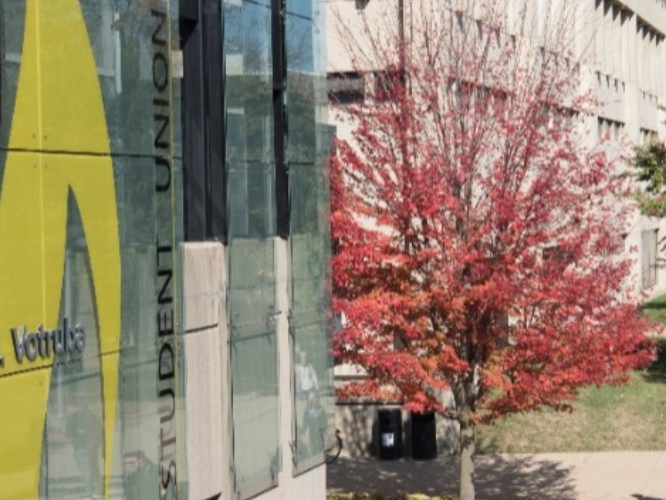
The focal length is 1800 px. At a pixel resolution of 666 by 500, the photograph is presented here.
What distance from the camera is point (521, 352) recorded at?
78.2 feet

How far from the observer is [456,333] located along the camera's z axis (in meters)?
23.8

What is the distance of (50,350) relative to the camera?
11055 mm

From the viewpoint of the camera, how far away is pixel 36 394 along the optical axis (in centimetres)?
1084

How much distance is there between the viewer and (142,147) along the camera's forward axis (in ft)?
41.2

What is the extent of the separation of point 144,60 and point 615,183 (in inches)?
610

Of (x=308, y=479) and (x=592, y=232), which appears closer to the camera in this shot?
(x=308, y=479)

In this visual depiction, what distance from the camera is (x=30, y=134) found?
10.8 metres

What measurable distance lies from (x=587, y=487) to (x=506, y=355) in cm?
532

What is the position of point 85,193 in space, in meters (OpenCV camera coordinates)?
(-1.56, -0.36, 11.58)

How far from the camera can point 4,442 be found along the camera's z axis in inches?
411

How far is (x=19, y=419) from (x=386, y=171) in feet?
45.0

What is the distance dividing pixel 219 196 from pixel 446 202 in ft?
32.1

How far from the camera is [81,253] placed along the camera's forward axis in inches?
453

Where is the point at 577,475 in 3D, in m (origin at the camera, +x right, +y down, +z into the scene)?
(4.02, 3.71, 29.54)

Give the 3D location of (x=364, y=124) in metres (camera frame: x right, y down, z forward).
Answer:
(0.43, -1.73, 24.85)

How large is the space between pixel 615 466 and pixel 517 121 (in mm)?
8174

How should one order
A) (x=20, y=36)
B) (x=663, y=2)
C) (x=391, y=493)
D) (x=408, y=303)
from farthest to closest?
(x=663, y=2) → (x=391, y=493) → (x=408, y=303) → (x=20, y=36)

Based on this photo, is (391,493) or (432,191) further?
(391,493)

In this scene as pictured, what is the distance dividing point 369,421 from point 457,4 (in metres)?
7.66

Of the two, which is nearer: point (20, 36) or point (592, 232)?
point (20, 36)

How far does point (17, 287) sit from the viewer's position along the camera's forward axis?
34.8 ft

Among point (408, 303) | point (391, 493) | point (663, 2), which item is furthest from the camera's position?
point (663, 2)
